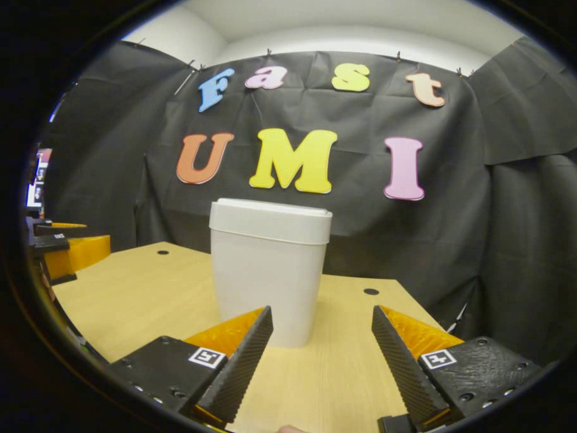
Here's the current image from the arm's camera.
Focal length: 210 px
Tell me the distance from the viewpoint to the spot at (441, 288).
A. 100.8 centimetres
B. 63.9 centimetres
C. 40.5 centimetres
B
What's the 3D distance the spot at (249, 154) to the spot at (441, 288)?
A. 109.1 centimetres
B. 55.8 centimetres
A
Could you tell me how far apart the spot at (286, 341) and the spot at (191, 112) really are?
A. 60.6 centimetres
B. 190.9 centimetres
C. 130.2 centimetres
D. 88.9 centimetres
C
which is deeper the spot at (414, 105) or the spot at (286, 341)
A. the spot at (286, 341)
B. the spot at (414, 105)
B
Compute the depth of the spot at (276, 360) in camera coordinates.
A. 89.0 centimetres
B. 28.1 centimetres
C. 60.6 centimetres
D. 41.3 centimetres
B
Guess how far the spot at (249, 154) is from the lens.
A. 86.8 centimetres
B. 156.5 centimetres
A
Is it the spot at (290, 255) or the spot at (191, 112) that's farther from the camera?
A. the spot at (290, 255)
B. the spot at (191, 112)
B
